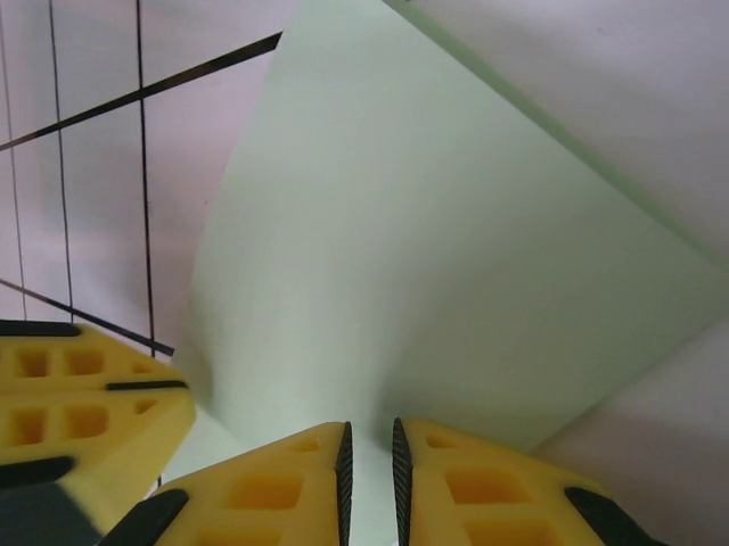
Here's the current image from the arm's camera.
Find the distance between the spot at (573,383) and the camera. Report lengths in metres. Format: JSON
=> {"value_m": 0.077}
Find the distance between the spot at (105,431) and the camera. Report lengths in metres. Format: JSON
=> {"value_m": 0.121}
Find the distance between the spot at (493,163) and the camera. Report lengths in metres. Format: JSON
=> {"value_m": 0.084}
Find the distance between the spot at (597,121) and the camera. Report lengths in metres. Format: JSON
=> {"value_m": 0.072}
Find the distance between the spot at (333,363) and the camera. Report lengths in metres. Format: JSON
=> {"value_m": 0.116}
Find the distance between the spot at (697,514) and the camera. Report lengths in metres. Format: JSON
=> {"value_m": 0.068}
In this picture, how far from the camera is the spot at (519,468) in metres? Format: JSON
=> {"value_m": 0.069}
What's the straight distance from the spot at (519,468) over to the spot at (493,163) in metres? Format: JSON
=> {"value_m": 0.053}
